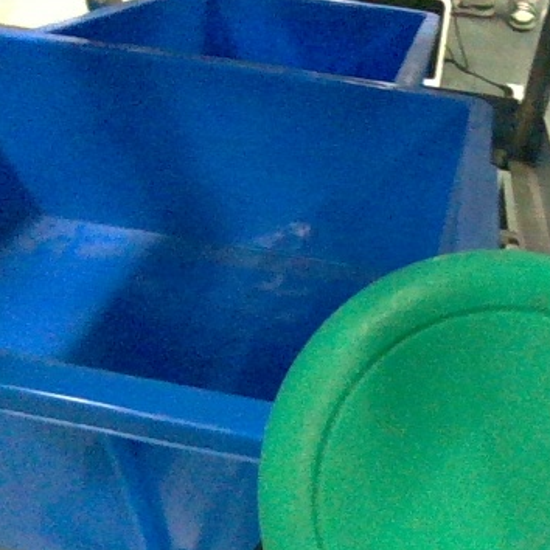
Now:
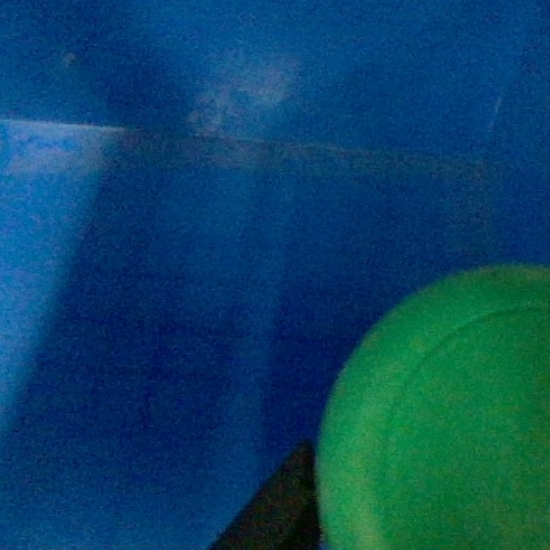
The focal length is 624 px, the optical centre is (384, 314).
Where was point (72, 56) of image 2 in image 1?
[141, 183]
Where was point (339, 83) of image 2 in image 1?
[320, 212]
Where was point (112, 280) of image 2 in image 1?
[130, 326]
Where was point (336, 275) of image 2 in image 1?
[296, 342]
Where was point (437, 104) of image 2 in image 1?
[390, 233]
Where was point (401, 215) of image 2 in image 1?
hidden
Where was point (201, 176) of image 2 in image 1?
[213, 270]
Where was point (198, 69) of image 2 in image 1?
[223, 195]
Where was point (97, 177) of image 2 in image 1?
[138, 263]
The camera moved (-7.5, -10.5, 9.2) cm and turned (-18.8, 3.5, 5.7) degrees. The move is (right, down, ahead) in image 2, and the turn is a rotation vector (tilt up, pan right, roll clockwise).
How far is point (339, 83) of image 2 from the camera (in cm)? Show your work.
In image 1: (320, 212)
Lens distortion: small
With the camera's turn undone = (320, 212) rotated by (18.8, -3.5, -5.7) degrees = (249, -11)
Shift in y = -11 - 83 = -94 px
Pixels from centre = -11 - 314 = -325 px
Depth = (focal length × move down - pixels from centre × move ahead) / shift = (624 × (-10.5) - (-325) × 9.2) / (-94) = (-6552 - (-2990)) / (-94) = -3562 / (-94) = 37.9 cm
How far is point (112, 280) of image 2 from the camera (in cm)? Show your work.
In image 1: (130, 326)
Lens distortion: small
With the camera's turn undone = (130, 326) rotated by (18.8, -3.5, -5.7) degrees = (64, 142)
Shift in y = 142 - 280 = -138 px
Pixels from centre = 142 - 314 = -172 px
Depth = (focal length × move down - pixels from centre × move ahead) / shift = (624 × (-10.5) - (-172) × 9.2) / (-138) = (-6552 - (-1582.4)) / (-138) = -4969.6 / (-138) = 36.0 cm
